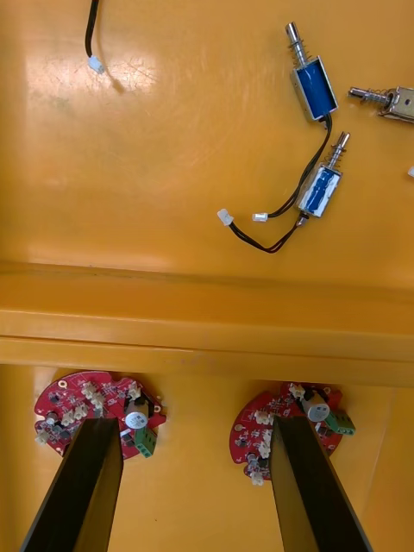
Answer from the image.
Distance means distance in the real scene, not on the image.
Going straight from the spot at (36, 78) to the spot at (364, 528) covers 41.8 cm.
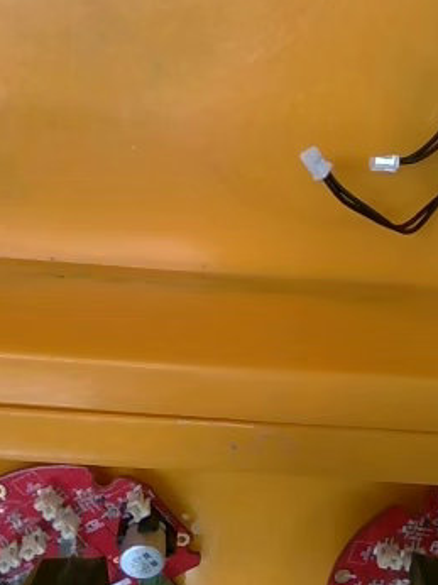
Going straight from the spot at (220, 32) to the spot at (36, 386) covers 11.9 cm.
